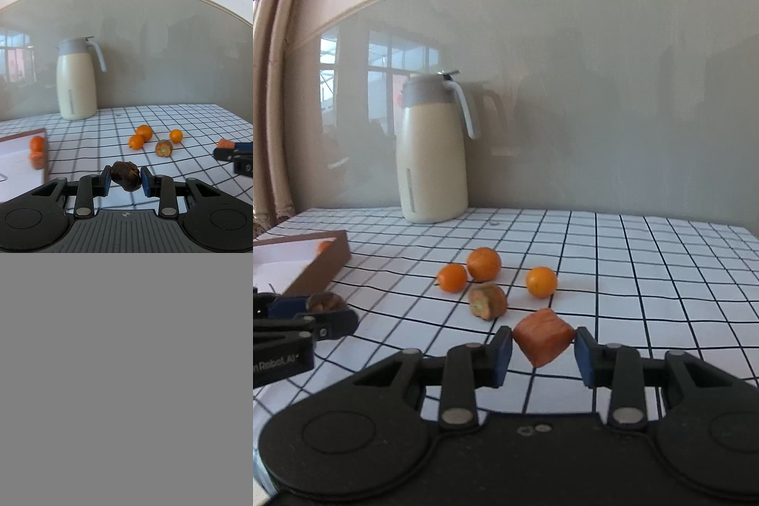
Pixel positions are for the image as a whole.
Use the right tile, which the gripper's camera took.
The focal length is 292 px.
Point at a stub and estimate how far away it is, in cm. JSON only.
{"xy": [487, 300], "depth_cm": 26.1}
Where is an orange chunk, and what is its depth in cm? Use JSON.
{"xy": [544, 341], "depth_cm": 13.1}
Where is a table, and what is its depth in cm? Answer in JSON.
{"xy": [687, 273], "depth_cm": 35.1}
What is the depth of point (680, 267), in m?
0.365
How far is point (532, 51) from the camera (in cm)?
44.2
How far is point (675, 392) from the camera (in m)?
0.070
